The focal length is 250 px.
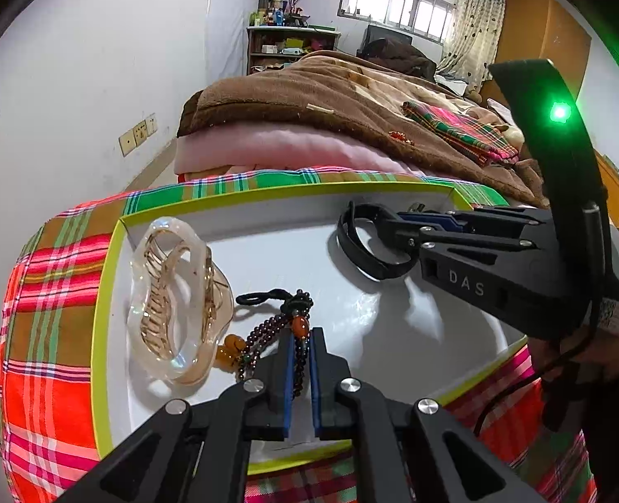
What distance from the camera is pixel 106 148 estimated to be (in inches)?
25.65

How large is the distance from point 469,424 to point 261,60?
240.8 cm

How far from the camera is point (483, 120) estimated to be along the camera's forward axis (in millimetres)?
778

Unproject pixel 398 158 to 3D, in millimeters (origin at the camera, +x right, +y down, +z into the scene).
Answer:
(141, -150, 366)

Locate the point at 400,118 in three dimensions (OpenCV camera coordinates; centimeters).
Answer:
(20.9, -30.6, 49.6)

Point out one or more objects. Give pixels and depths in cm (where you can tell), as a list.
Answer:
- white wall (78, 70)
- brown blanket (324, 99): 37.6 cm
- plaid cloth (49, 300)
- black wristband (370, 247)

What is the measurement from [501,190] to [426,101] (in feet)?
2.007

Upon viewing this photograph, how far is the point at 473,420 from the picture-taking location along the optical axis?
0.354 ft

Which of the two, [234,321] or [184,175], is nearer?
[234,321]

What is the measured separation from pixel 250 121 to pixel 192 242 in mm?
273

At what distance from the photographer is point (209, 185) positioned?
0.676ft

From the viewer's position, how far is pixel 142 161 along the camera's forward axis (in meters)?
0.889

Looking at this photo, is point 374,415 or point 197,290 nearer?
point 374,415

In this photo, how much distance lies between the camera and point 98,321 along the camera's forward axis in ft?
0.297

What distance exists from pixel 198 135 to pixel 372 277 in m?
0.332

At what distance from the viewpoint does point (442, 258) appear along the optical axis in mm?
107

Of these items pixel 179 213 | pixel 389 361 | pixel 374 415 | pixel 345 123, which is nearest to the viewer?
pixel 374 415

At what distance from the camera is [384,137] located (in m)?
0.356
